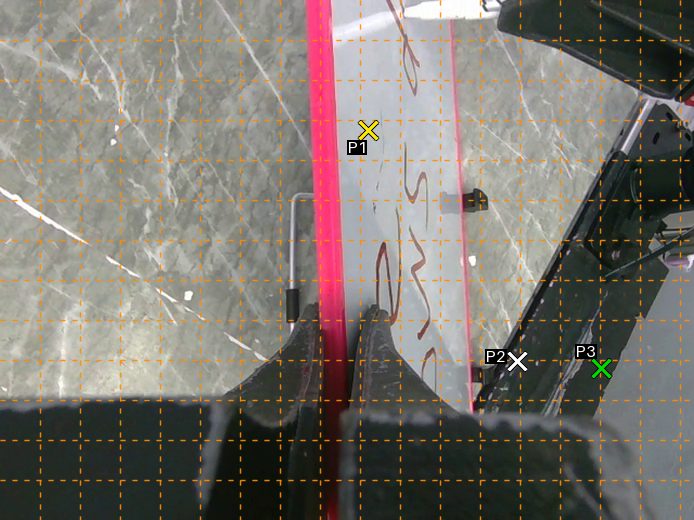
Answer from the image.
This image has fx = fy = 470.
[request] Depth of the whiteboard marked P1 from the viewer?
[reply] The camera sees the whiteboard marked P1 at a depth of 153 millimetres.
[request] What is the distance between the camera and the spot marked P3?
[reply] The estimated depth of the spot marked P3 from the camera is 456 millimetres.
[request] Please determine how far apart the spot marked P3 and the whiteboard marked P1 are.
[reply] The distance from the spot marked P3 to the whiteboard marked P1 is 420 millimetres.
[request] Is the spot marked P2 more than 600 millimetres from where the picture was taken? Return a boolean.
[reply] False
